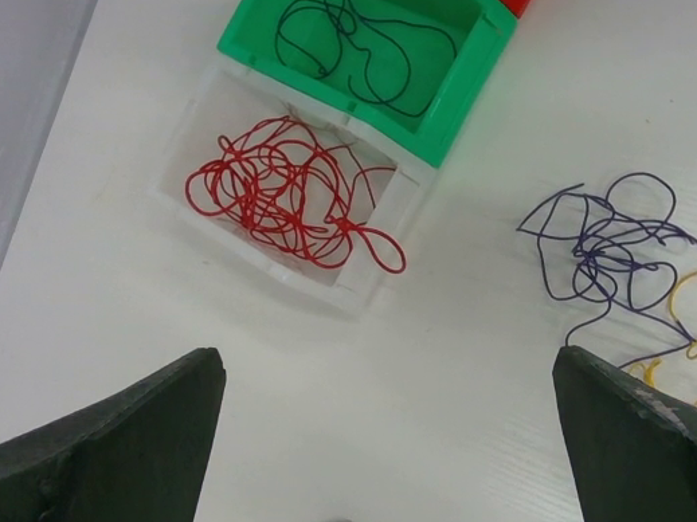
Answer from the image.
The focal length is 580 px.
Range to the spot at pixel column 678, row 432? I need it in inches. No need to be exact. 3 inches
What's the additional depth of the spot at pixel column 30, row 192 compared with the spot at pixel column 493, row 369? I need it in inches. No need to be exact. 8 inches
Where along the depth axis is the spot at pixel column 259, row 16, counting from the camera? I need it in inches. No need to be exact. 17 inches
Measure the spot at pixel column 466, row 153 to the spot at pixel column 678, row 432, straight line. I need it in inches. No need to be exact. 15 inches
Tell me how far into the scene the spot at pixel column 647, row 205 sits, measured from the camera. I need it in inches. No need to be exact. 15 inches
